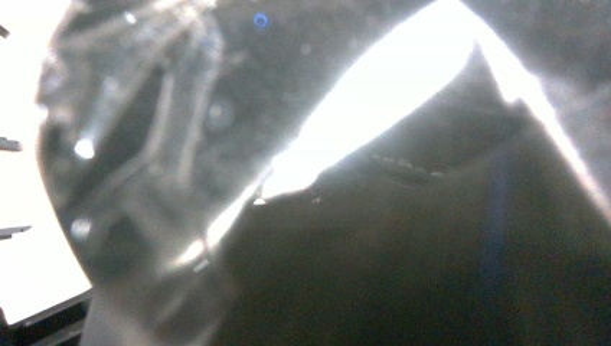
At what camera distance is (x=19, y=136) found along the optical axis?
440mm

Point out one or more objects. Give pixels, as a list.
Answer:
- clear container (143, 179)

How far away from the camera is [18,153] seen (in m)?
0.438

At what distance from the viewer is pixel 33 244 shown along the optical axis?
0.429m

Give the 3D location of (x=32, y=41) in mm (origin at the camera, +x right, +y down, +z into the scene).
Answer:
(-399, -193, 456)

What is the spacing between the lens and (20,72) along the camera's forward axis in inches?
17.68

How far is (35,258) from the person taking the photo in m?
0.427

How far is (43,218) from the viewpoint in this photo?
43.5 cm

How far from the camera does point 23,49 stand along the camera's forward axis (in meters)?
0.453

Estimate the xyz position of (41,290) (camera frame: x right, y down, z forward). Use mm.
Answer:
(-360, 161, 425)

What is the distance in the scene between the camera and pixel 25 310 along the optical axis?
1.371 ft

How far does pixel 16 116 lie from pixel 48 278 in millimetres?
235

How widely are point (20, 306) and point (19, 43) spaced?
0.369m
